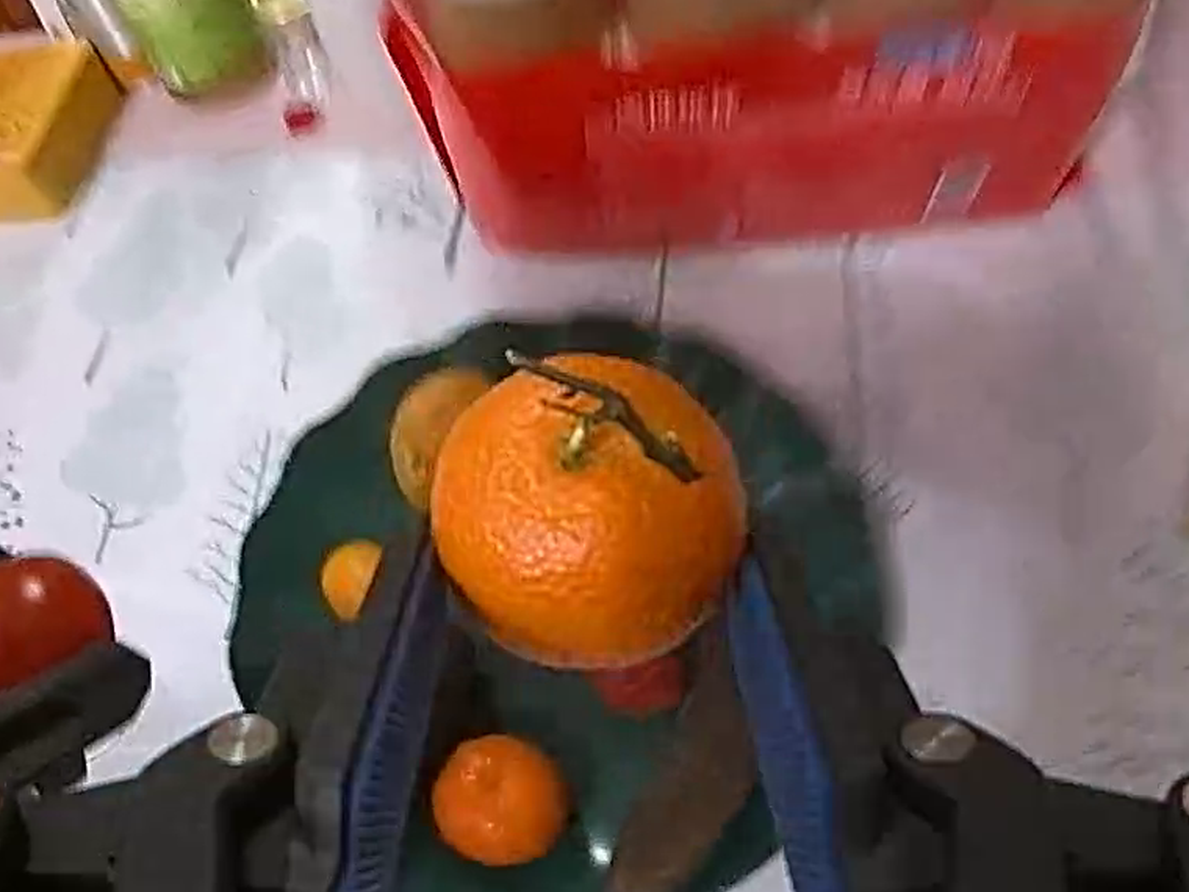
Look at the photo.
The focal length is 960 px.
To bring the tomato at 38,611 toward the tangerine at 595,554, should the gripper drag it leftward in the image?
No.
Suppose you stand behind the camera facing the same way. Which shoulder, left or right, is the tomato at 38,611 farther from?
Right.
